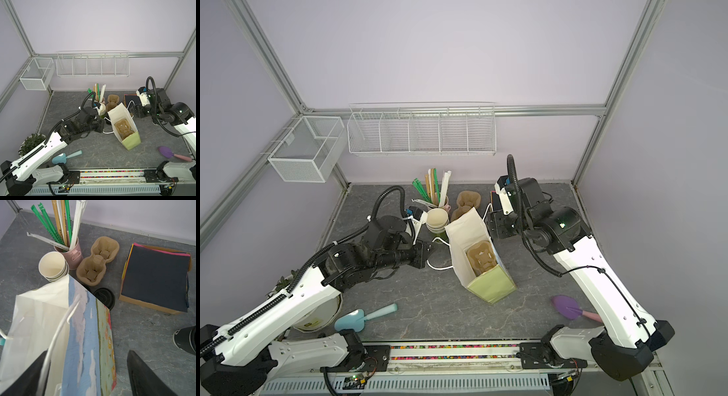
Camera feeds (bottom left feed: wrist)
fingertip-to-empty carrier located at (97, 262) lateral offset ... 41mm to the right
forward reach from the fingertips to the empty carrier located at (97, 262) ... 378mm
